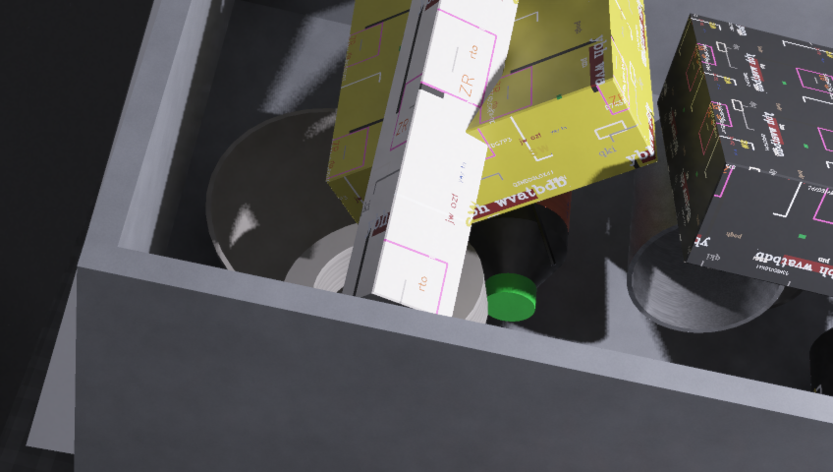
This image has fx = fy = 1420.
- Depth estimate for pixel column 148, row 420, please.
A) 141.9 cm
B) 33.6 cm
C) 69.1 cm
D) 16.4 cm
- C)
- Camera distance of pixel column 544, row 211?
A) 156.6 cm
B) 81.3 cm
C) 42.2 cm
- B)
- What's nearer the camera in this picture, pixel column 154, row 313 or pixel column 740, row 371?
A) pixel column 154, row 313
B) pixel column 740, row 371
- A)
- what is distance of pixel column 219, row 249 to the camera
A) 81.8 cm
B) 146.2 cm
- A)
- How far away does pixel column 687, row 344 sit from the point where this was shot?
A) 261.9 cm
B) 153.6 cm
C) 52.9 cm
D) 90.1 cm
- D)
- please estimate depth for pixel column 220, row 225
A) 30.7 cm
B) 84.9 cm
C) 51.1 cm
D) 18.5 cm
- B)
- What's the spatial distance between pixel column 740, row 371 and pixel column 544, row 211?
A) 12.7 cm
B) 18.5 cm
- B)
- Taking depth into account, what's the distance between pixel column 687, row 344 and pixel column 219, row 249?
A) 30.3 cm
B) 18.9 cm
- A)
